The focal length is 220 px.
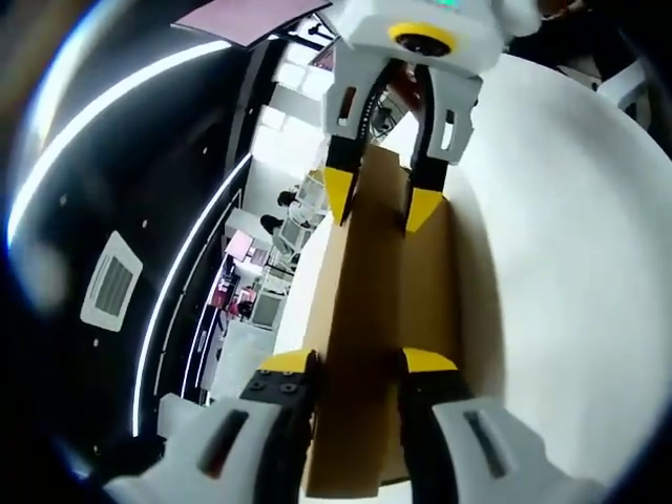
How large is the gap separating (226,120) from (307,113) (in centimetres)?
194.2

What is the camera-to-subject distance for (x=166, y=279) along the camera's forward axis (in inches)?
118.71

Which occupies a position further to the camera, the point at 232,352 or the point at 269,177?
the point at 269,177

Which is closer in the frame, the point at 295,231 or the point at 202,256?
the point at 295,231

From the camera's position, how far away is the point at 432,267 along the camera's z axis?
0.626 ft

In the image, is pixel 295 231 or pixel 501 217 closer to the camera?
pixel 501 217

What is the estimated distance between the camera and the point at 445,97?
10.1 centimetres

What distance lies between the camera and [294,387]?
0.076 m

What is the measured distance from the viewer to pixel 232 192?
5349 mm

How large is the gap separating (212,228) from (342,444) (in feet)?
19.856

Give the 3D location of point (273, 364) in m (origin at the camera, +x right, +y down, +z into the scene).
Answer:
(-0.038, 0.052, 0.093)

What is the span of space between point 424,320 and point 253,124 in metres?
6.030

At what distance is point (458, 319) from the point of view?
0.182m

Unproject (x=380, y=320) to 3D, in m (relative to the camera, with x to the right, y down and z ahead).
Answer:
(0.017, 0.039, 0.128)

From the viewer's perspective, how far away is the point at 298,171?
566.7cm

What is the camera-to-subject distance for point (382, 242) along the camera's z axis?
15.2 centimetres

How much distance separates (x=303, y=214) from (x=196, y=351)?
4759mm
